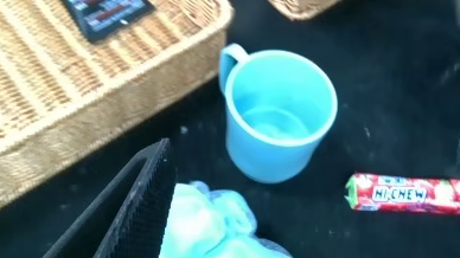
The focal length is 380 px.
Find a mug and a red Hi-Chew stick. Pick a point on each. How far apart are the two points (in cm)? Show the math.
Mug: at (278, 89), depth ~ 31.6 cm
Red Hi-Chew stick: at (378, 192), depth ~ 33.3 cm
Gap in the image plane ~ 12.3 cm
Depth gap = 33.3 - 31.6 = 1.7 cm
Total distance = sqrt(gap in the image plane**2 + depth gap**2) = sqrt(12.3**2 + 1.7**2) = 12.4 cm
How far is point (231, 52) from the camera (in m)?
0.288
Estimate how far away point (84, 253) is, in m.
0.080
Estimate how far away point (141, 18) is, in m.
0.382
